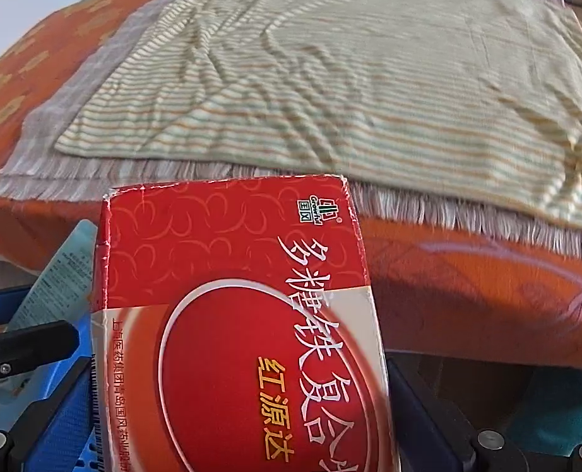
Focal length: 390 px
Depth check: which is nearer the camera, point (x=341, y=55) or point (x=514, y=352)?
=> point (x=514, y=352)
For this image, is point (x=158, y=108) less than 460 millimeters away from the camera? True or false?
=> True
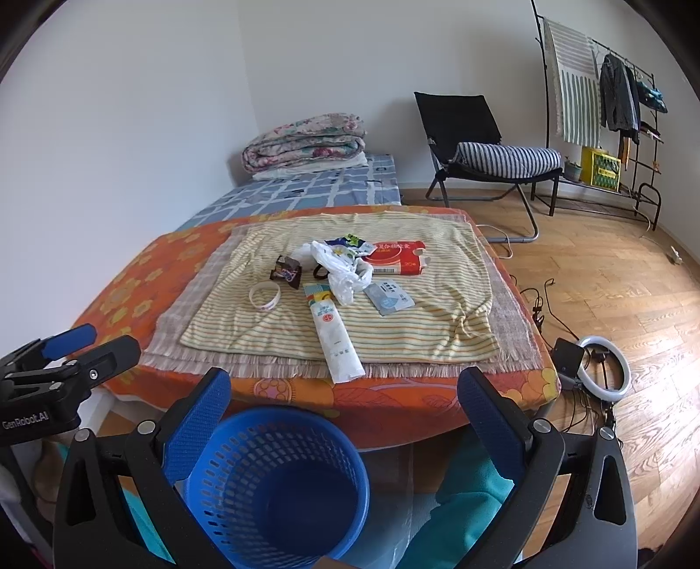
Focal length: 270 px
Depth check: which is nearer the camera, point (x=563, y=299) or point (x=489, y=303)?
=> point (x=489, y=303)
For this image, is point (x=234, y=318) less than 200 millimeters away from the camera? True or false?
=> False
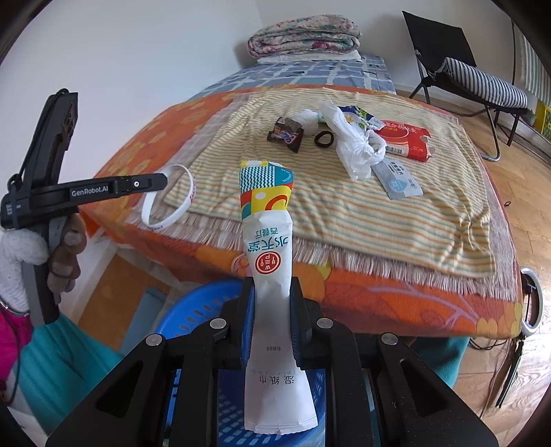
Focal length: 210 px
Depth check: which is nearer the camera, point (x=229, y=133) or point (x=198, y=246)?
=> point (x=198, y=246)
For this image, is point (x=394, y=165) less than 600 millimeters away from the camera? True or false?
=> True
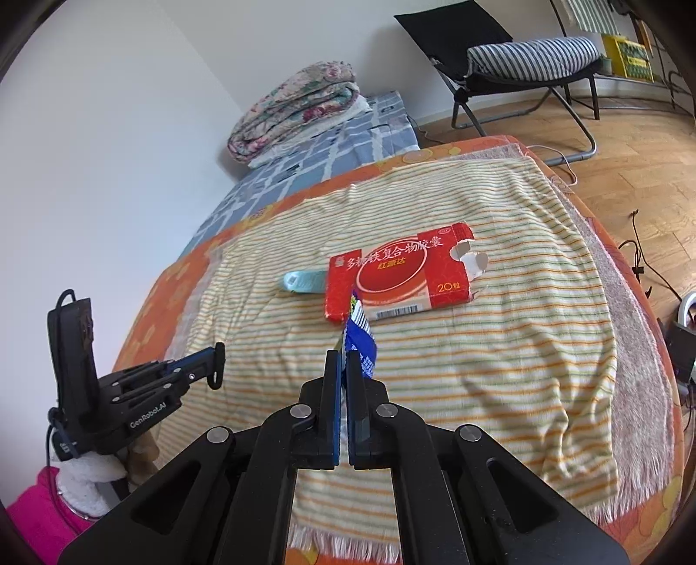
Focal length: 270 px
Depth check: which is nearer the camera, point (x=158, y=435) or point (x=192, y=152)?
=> point (x=158, y=435)
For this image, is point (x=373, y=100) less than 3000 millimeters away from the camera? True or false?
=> True
